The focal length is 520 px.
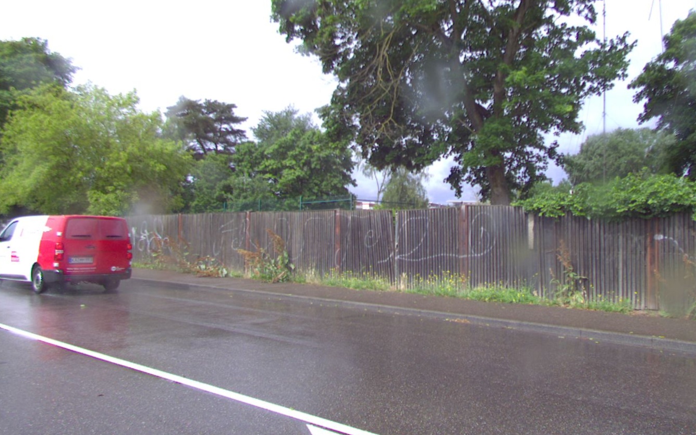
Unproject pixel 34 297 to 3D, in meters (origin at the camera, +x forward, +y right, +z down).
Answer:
(12.52, -7.09, 1.78)

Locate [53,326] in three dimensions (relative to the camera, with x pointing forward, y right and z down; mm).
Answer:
(8508, -4540, 1646)

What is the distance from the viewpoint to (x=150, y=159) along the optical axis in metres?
26.8

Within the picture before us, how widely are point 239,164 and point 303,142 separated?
32.0ft

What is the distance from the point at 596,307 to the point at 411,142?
42.0ft

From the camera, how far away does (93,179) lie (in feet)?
81.9

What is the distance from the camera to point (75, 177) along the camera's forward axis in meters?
24.1

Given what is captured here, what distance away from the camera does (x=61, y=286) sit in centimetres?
1211

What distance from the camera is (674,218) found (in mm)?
9060

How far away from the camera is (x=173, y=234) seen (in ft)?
65.9

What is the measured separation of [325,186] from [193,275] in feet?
176

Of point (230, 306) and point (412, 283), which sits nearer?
point (412, 283)

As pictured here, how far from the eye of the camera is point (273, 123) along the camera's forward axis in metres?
77.1

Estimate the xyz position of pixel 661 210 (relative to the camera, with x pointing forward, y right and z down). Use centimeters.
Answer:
(904, 572, -12)

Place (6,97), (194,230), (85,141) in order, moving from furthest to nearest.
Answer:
(6,97) → (85,141) → (194,230)

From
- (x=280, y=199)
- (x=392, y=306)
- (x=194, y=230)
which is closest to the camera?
(x=392, y=306)

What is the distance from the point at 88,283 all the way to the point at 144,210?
15902 millimetres

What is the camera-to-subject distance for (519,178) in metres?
24.6

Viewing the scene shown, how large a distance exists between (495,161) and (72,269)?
15.5m

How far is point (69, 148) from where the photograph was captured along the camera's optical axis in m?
24.7

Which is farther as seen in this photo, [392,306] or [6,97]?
[6,97]

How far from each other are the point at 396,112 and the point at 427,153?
2.29m

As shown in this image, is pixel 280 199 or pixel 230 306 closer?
pixel 230 306
